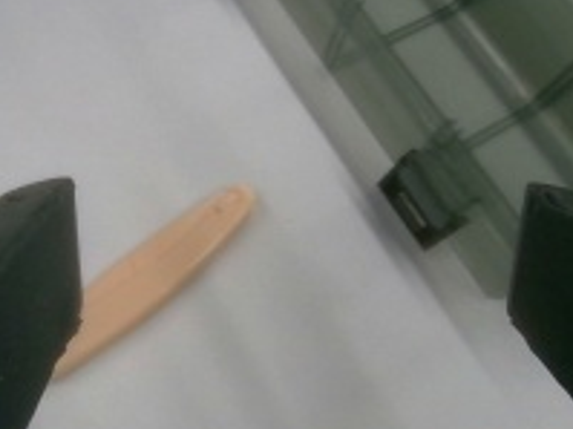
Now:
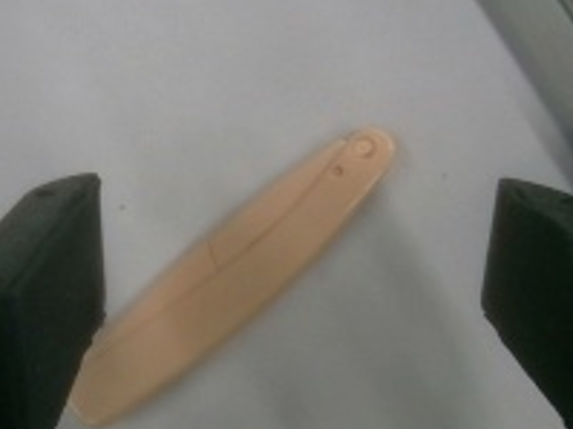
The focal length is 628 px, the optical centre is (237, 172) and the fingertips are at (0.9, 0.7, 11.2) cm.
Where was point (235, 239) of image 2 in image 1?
[149, 255]
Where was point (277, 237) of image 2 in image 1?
[178, 252]
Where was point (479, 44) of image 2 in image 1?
[310, 139]
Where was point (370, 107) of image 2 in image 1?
[240, 174]
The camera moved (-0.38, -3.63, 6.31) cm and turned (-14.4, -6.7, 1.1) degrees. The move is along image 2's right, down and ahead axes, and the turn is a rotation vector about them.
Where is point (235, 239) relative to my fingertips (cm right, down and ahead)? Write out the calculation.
In image 1: (149, 255)
Lens distortion: small
With the camera's turn undone = (149, 255) rotated by (14.4, 6.7, -1.1) degrees = (224, 97)
Parallax in y = 97 − 239 = -142 px
Pixels from centre = 97 − 172 = -75 px
Depth = (focal length × move down − pixels from centre × move ahead) ÷ parallax = (628 × (-3.63) − (-75) × 6.31) ÷ (-142) = (-2279.64 − (-473.25)) ÷ (-142) = -1806.39 ÷ (-142) = 12.7 cm
Right of the camera = (x − centre x) × depth ÷ focal length = (235 − 237) × 12.7 ÷ 628 = 0.0 cm
Down from the camera = (y − centre y) × depth ÷ focal length = (239 − 172) × 12.7 ÷ 628 = 1.4 cm
From the fingertips = (right, down, depth) − fingertips = (0.0, 1.4, 12.7) − (0.9, 0.7, 11.2) = (-0.9, 0.7, 1.5) cm
Between the fingers? maybe
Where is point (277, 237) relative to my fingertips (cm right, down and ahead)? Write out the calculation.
In image 1: (178, 252)
Lens distortion: small
With the camera's turn undone = (178, 252) rotated by (14.4, 6.7, -1.1) degrees = (252, 94)
Parallax in y = 94 − 237 = -143 px
Pixels from centre = 94 − 172 = -78 px
Depth = (focal length × move down − pixels from centre × move ahead) ÷ parallax = (628 × (-3.63) − (-78) × 6.31) ÷ (-143) = (-2279.64 − (-492.18)) ÷ (-143) = -1787.46 ÷ (-143) = 12.5 cm
Right of the camera = (x − centre x) × depth ÷ focal length = (277 − 237) × 12.5 ÷ 628 = 0.8 cm
Down from the camera = (y − centre y) × depth ÷ focal length = (237 − 172) × 12.5 ÷ 628 = 1.3 cm
From the fingertips = (right, down, depth) − fingertips = (0.8, 1.3, 12.5) − (0.9, 0.7, 11.2) = (-0.1, 0.6, 1.3) cm
Between the fingers? maybe
